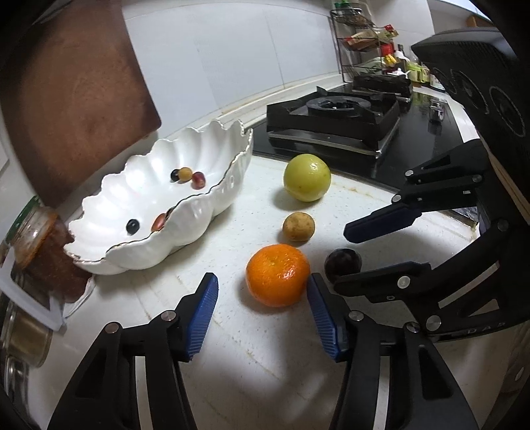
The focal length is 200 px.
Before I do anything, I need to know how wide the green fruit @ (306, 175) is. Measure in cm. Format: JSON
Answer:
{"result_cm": 4.6}
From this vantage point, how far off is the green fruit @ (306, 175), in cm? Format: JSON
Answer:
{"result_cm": 18.3}
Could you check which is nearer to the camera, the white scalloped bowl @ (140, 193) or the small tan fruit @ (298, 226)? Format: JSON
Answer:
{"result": "small tan fruit"}
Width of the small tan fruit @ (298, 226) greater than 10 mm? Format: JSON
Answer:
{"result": true}
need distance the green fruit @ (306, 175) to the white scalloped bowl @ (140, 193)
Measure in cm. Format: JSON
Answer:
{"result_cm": 28.1}
